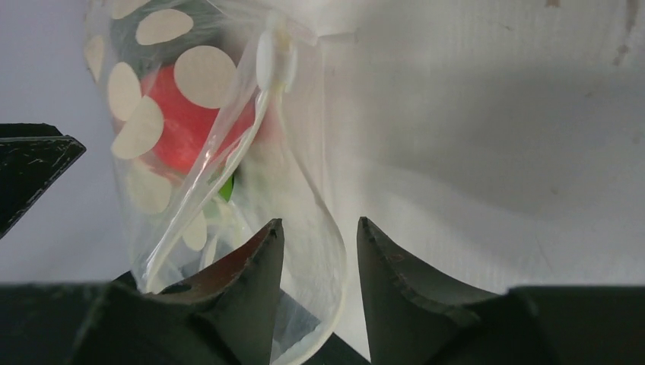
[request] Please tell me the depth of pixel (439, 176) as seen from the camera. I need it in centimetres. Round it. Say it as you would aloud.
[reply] fourteen centimetres
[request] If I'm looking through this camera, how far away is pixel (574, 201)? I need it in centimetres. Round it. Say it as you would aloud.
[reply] eleven centimetres
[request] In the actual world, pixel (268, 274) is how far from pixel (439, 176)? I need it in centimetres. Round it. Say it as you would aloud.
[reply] nine centimetres
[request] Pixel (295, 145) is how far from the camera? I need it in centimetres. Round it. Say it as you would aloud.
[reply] twenty-one centimetres
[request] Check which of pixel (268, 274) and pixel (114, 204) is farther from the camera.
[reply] pixel (114, 204)
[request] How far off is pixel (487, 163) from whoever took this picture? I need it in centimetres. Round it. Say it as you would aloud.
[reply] thirteen centimetres
